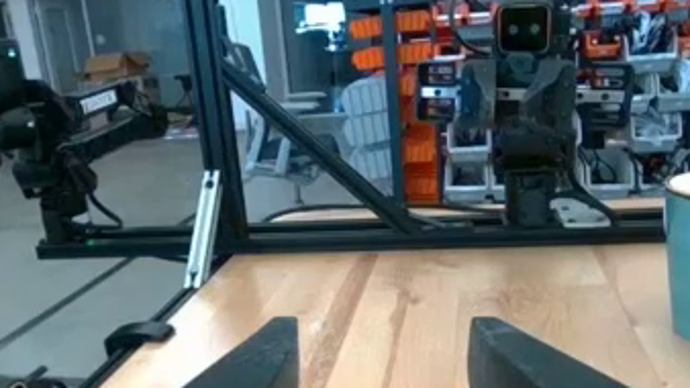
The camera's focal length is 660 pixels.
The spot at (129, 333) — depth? 23.1 in.
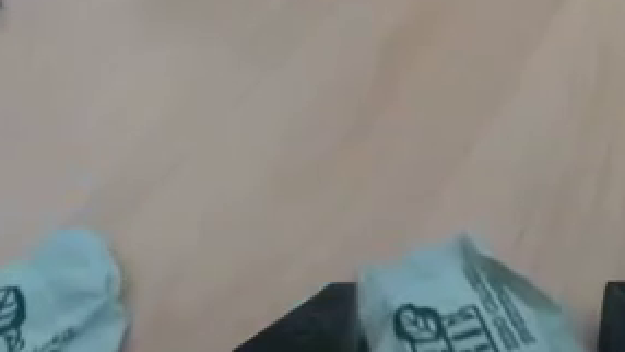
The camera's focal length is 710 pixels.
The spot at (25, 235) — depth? 4.6 in.
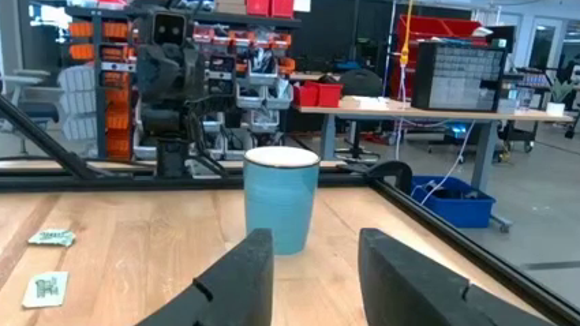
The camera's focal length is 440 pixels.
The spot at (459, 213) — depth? 108.6 in.
